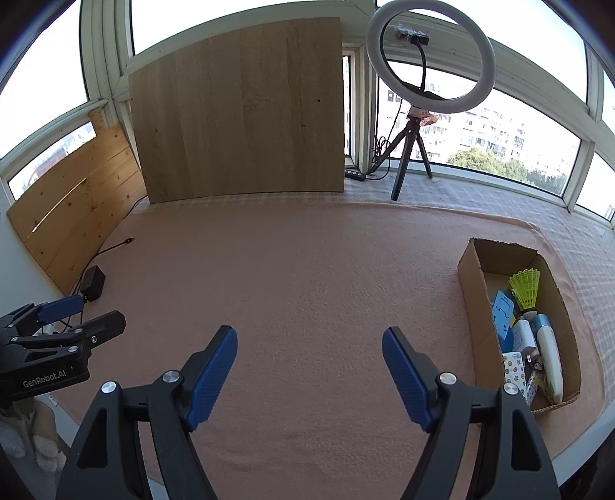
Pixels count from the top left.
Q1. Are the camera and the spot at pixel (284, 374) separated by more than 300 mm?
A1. no

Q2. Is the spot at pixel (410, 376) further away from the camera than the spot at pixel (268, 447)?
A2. no

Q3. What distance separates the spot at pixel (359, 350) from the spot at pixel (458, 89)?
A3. 509 mm

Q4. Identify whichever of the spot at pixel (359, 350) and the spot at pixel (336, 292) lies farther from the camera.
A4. the spot at pixel (336, 292)

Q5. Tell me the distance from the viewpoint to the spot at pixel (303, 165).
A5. 488 mm

